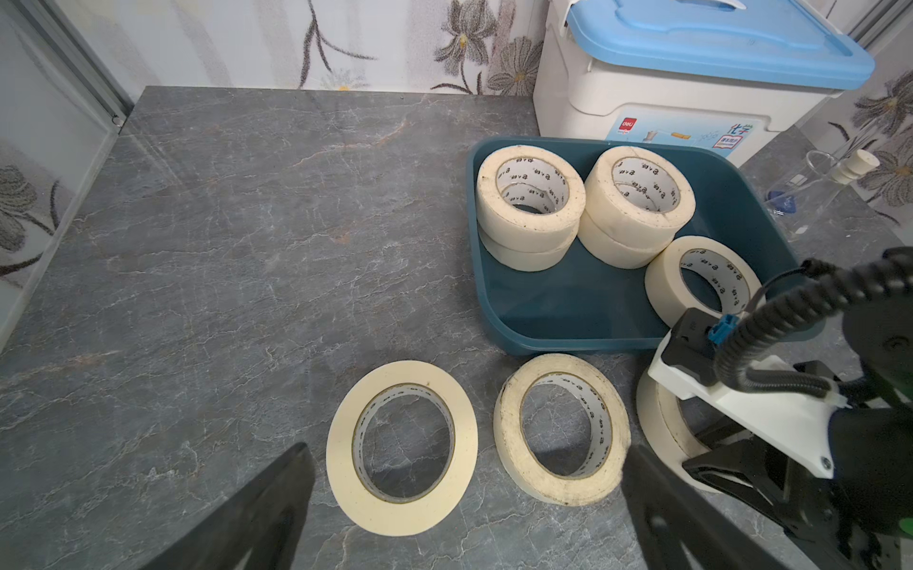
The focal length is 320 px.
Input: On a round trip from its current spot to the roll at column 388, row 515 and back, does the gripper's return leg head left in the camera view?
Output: no
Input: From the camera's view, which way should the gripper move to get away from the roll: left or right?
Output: right
